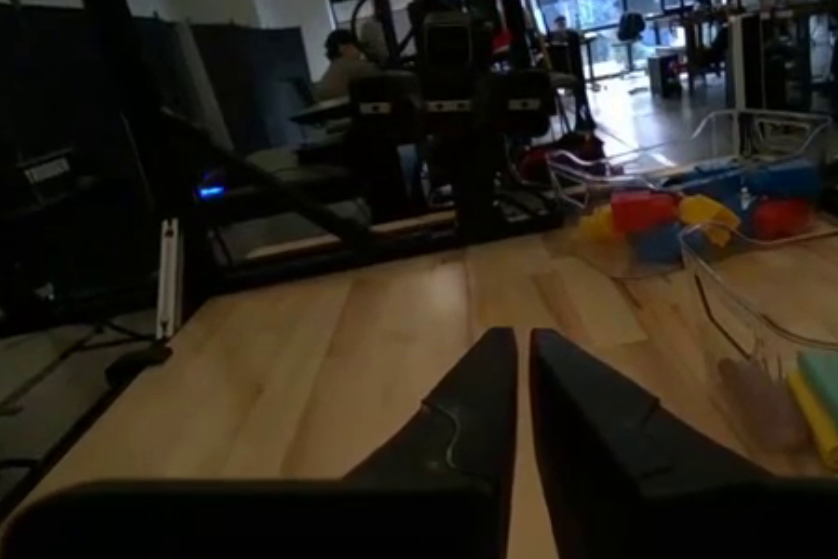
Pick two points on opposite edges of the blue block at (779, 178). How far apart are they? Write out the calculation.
Actual size ≈ 7.7 cm
Edges: (745, 178), (820, 178)
Apparent size = 820 - 745 = 75 px
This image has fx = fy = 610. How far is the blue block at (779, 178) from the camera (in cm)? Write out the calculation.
Depth = focal length * actual size / apparent size = 610 * 7.7 / 75 = 62.6 cm
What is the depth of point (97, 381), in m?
0.600
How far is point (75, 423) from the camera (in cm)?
50.9
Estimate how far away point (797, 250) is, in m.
0.566
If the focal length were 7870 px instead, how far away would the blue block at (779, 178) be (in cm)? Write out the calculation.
Depth = focal length * actual size / apparent size = 7870 * 7.7 / 75 = 808.0 cm
